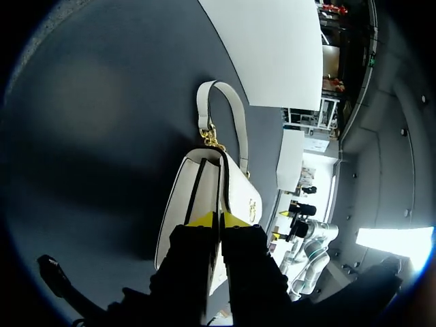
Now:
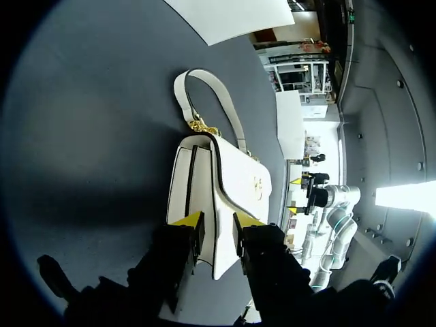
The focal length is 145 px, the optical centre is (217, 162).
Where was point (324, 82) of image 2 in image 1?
[331, 118]
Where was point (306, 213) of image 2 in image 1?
[287, 240]
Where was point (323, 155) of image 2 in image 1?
[314, 188]
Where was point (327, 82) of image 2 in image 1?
[334, 119]
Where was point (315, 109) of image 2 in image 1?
[317, 142]
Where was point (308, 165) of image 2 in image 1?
[298, 195]
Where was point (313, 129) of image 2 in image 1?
[310, 161]
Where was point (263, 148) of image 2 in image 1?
[264, 182]
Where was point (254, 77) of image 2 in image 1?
[271, 120]
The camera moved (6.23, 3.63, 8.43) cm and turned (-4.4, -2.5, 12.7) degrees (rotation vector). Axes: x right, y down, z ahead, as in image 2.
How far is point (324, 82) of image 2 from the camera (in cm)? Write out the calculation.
Same point in image 1: (331, 118)
Lens distortion: too large to triangulate
Depth by eye ≈ 235.0 cm
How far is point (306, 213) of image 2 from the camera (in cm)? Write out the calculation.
Same point in image 1: (287, 240)
Lens distortion: too large to triangulate
Depth by eye ≈ 42.7 cm
